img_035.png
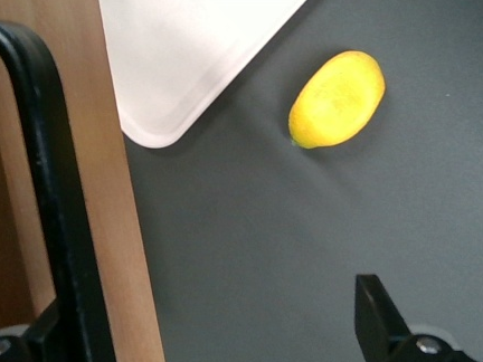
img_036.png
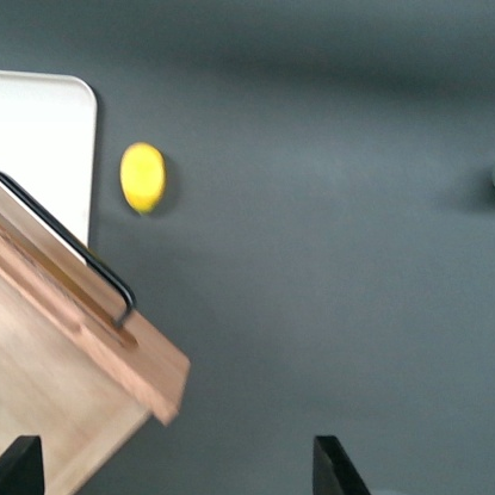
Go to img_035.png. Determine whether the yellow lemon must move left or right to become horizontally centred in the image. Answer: left
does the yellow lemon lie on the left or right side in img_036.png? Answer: left
